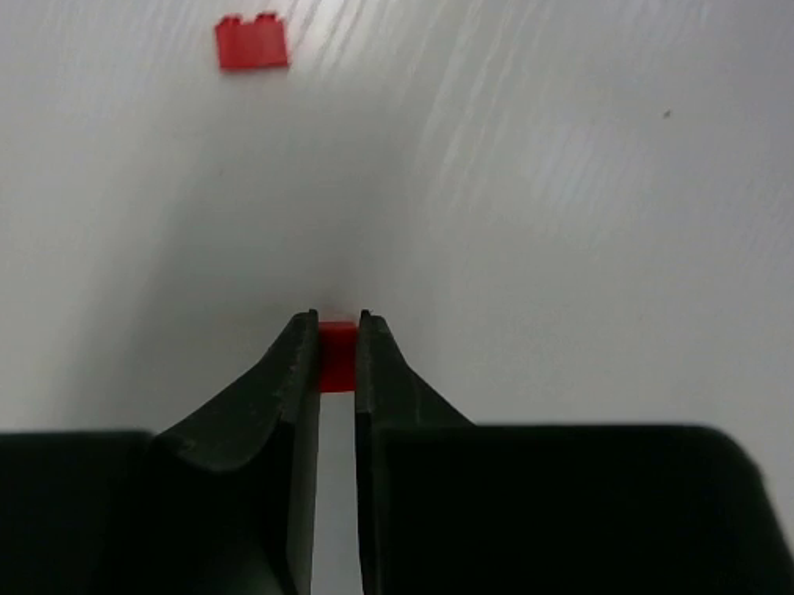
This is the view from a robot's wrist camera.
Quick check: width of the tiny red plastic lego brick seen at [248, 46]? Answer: Roughly 10mm
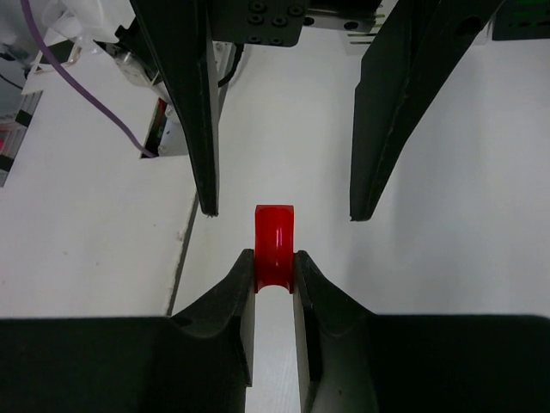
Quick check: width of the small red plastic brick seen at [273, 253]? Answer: Roughly 15mm
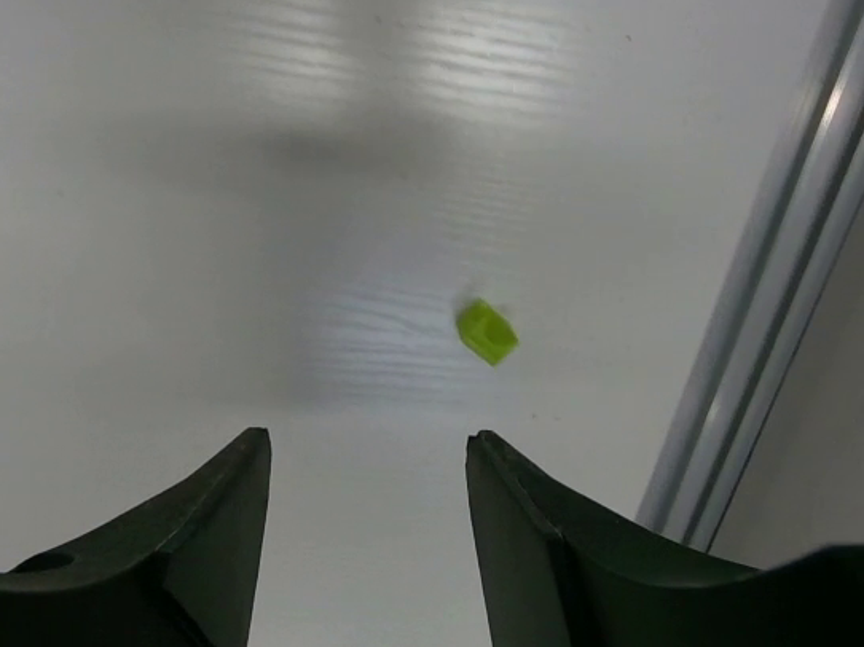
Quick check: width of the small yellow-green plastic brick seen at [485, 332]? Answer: Roughly 22mm
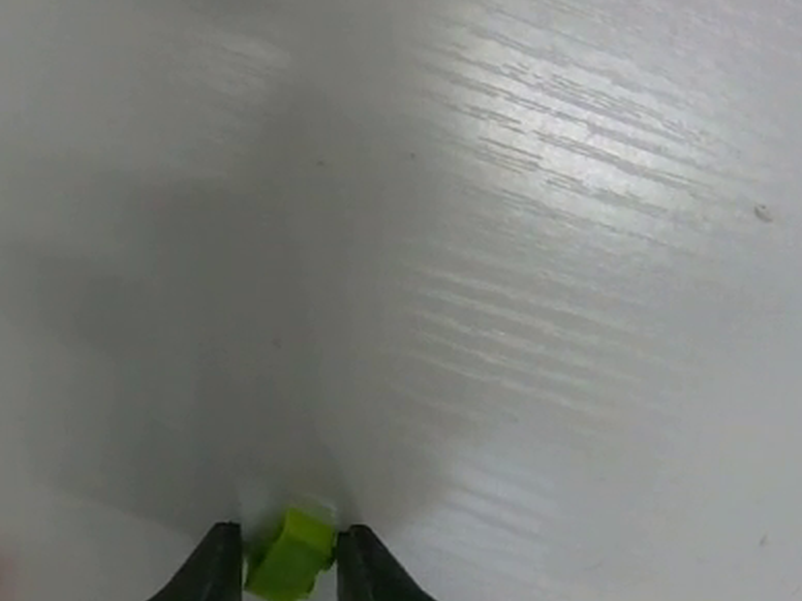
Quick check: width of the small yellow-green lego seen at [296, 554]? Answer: Roughly 11mm
